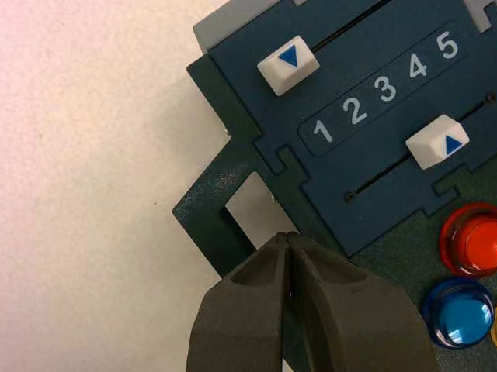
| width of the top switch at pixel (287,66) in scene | 1.7 centimeters |
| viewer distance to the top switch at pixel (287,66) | 11.3 centimeters |
